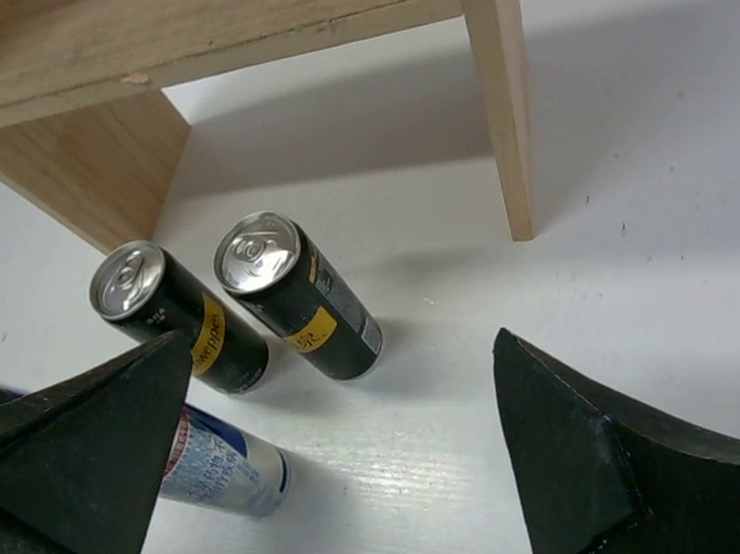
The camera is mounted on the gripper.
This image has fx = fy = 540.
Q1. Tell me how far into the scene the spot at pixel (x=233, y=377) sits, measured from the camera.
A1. 40.1 cm

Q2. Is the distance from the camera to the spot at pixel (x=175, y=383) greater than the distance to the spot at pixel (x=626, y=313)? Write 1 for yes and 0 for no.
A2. 0

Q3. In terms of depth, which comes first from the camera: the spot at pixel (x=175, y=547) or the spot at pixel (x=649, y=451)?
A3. the spot at pixel (x=649, y=451)

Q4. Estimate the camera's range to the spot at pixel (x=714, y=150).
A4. 39.2 cm

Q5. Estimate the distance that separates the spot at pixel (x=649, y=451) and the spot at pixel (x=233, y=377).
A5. 36.2 cm

